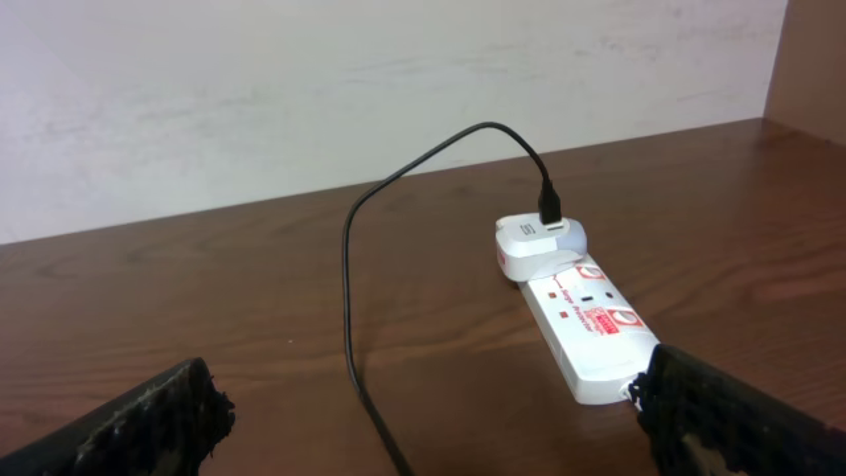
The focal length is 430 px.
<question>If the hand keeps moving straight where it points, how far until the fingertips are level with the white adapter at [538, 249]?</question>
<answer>22.5 cm forward.</answer>
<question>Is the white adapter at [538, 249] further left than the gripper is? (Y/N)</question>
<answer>N.</answer>
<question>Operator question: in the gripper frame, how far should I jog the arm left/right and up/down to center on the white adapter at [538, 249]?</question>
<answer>9.1 cm right / 7.5 cm down.</answer>
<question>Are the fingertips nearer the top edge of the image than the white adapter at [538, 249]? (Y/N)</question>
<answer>N.</answer>
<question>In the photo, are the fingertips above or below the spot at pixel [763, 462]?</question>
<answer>Above.</answer>
